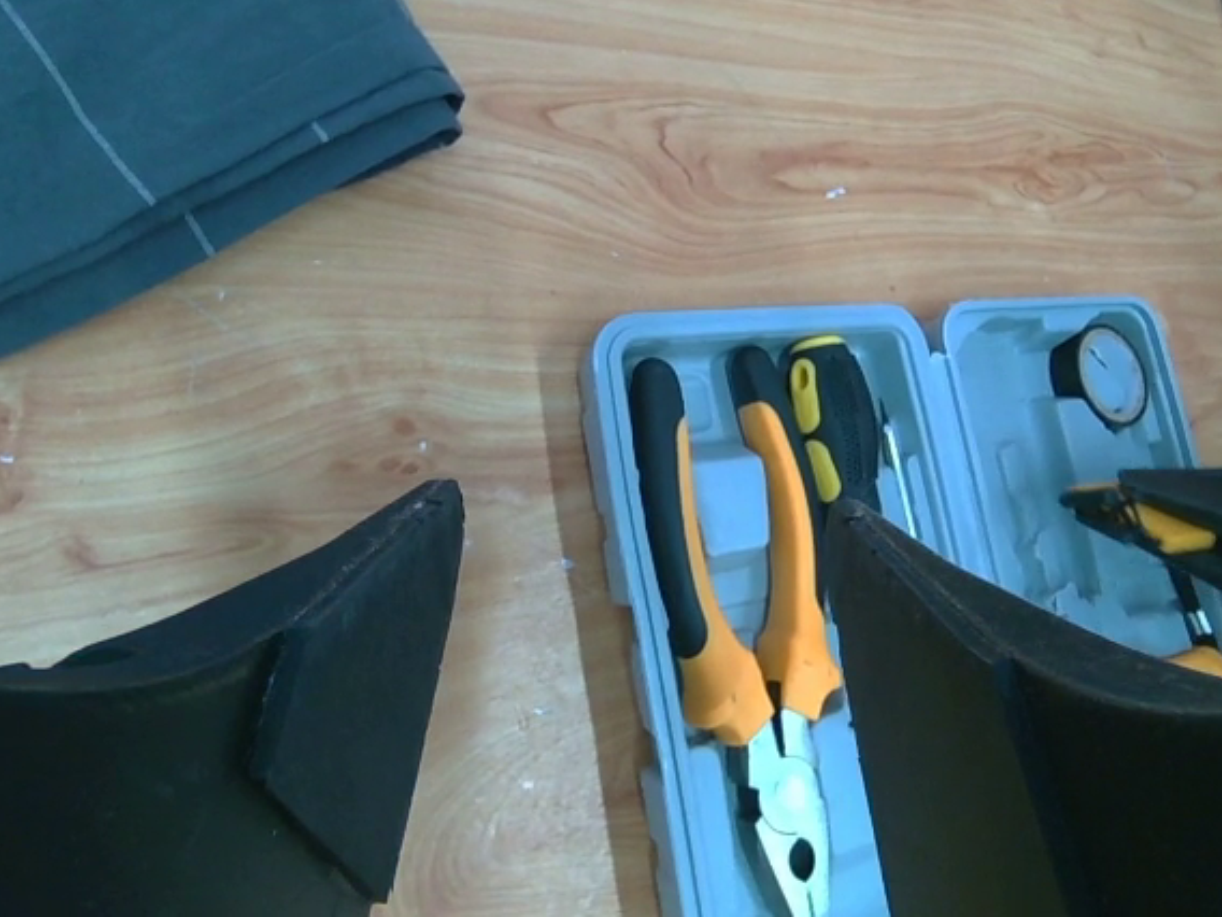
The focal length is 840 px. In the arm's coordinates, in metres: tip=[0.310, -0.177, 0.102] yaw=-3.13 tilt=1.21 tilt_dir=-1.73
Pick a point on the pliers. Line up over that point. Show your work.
Pliers: at (758, 702)
Where the gripper would land: (506, 563)
Gap right in the picture: about 0.065 m
Gap up in the picture: about -0.035 m
Picture right, in the arm's axes = (cos(yaw), sin(yaw)) = (cos(-3.13), sin(-3.13)) = (-1.000, -0.012)
Picture up, in the arm's axes = (-sin(yaw), cos(yaw)) = (0.012, -1.000)
Move = gap right * picture right + gap up * picture up = 0.065 * (-1.000, -0.012) + (-0.035) * (0.012, -1.000) = (-0.065, 0.034) m
New position = tip + move = (0.310, -0.177) + (-0.065, 0.034) = (0.245, -0.143) m
Length of the move = sqrt((-0.065)^2 + 0.034^2) = 0.073 m
Lined up already (within 0.02 m)? 0.073 >= 0.02, so no
